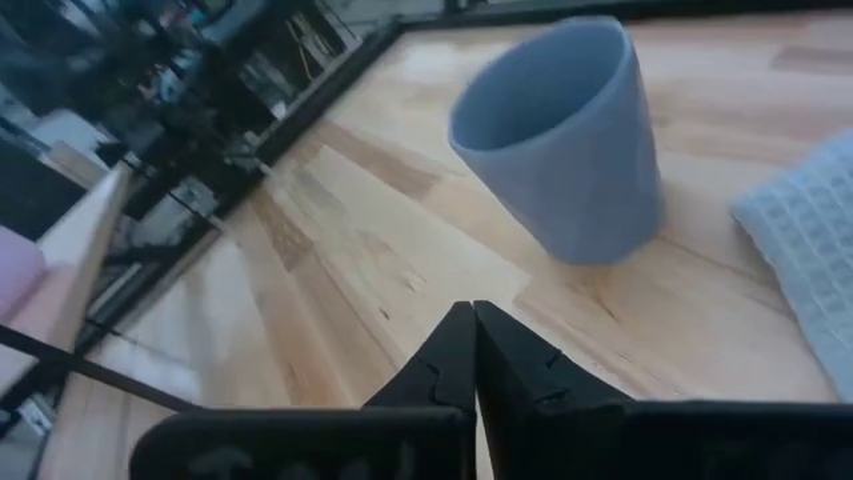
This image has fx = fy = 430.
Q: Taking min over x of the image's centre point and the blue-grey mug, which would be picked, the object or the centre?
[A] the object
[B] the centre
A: [B]
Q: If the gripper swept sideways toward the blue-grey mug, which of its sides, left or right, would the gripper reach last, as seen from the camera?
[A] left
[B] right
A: [B]
